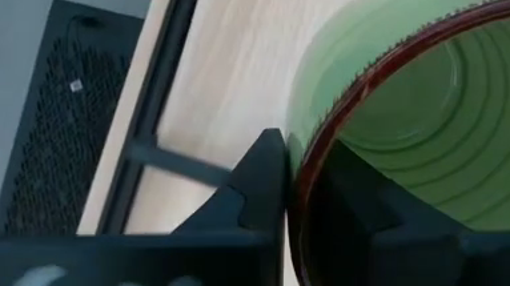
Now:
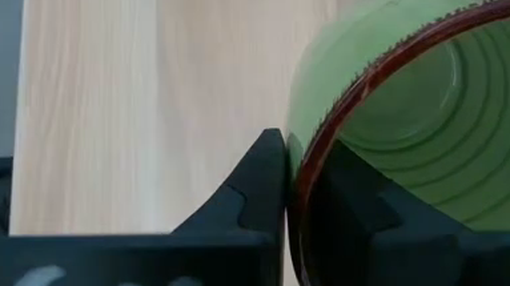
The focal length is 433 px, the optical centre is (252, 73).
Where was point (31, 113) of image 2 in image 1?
out of view
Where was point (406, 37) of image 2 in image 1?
on the gripper
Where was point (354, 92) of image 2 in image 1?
on the gripper
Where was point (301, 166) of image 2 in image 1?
on the gripper
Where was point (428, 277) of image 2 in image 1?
on the gripper
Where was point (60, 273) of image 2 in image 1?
on the gripper
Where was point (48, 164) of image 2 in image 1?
out of view
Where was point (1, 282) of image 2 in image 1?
on the gripper
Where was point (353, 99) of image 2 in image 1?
on the gripper
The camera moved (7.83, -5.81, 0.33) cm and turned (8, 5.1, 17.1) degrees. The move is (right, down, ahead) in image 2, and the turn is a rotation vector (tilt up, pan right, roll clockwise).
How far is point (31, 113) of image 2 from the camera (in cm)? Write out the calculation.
Same point in image 1: out of view, so can't triangulate
Estimated depth ≈ 25.6 cm
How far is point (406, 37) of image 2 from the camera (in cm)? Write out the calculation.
Same point in image 1: it moves with the camera, so can't triangulate
Estimated depth ≈ 7.6 cm
